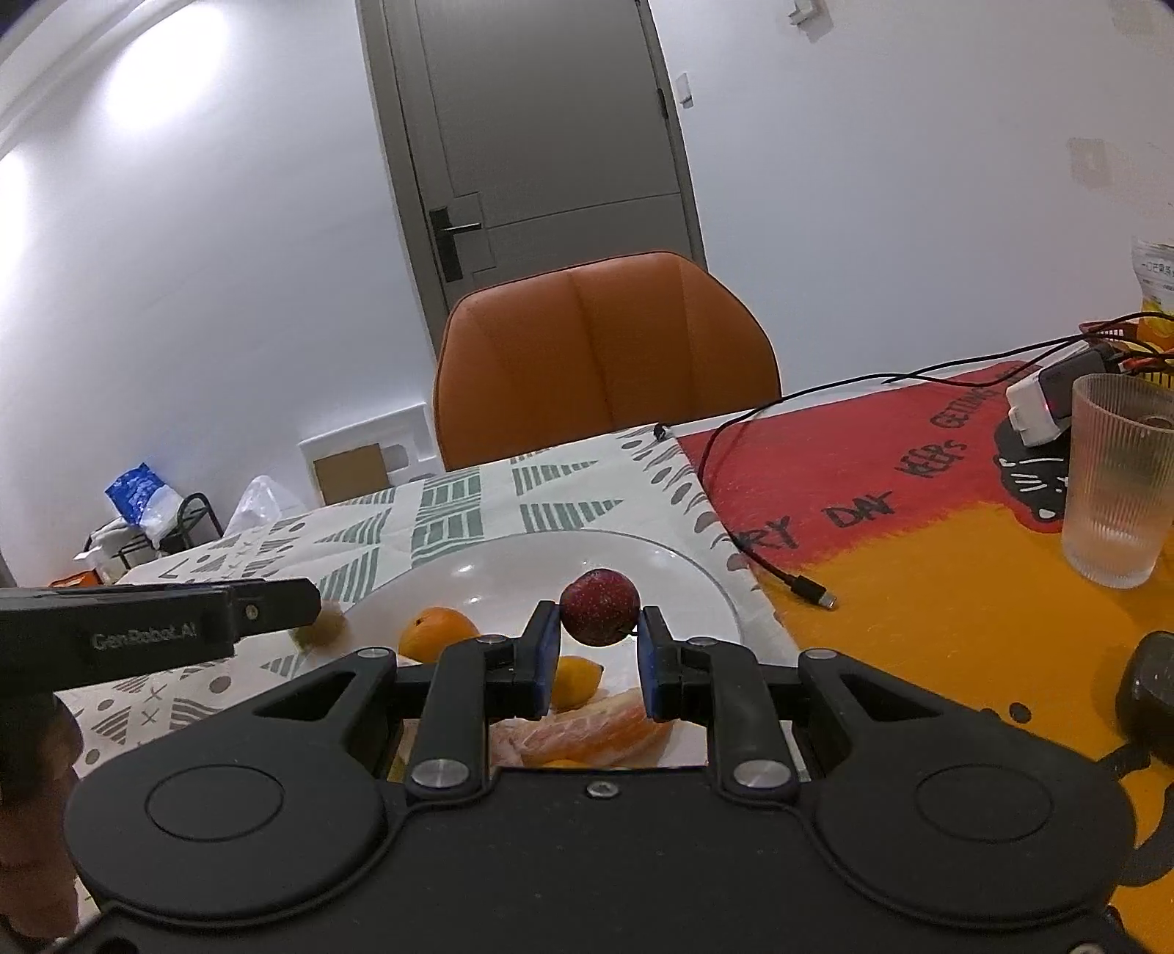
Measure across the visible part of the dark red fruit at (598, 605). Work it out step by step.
True size ≈ 2.0 cm
Edge pixels: (579, 578), (622, 638)
Apparent size = √((622 − 579)² + (638 − 578)²) = 74 px
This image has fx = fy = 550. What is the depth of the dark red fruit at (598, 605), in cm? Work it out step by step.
Depth = focal length × true size / apparent size = 550 × 2.0 / 74 = 14.9 cm
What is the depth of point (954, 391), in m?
0.478
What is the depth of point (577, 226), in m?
1.549
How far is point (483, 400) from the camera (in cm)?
69.9
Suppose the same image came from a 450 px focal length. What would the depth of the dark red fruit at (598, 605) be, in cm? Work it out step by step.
Depth = focal length × true size / apparent size = 450 × 2.0 / 74 = 12.2 cm
